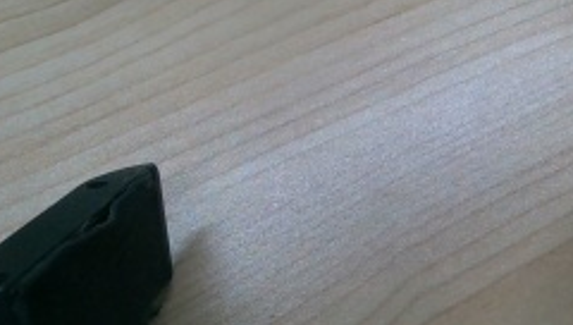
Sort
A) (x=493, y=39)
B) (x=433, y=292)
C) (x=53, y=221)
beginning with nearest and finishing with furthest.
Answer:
1. (x=53, y=221)
2. (x=433, y=292)
3. (x=493, y=39)

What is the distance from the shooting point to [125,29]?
0.130m

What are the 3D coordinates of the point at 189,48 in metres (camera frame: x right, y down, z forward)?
(-0.022, -0.027, 0.125)

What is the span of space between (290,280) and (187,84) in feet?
0.168

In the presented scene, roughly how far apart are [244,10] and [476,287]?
8.4cm

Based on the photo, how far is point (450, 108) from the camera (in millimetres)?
110

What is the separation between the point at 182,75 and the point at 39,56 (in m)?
0.035

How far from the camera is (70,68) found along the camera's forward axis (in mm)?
127

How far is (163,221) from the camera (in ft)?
0.292

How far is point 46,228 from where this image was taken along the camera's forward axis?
0.072 m

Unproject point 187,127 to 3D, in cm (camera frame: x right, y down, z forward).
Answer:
(-2.1, -0.8, 11.6)

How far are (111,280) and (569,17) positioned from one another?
0.114m

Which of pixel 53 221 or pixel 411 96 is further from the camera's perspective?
pixel 411 96

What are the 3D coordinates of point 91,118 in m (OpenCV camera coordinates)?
(-0.042, -0.010, 0.120)

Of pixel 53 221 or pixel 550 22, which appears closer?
pixel 53 221

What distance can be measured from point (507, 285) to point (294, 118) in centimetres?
5.5

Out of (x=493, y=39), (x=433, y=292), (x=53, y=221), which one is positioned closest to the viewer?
(x=53, y=221)

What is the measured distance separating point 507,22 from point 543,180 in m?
0.042

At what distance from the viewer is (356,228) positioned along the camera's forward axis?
101 millimetres

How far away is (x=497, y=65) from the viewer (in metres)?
0.113

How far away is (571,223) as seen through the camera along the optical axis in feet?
0.314

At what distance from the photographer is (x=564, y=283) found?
0.091 m
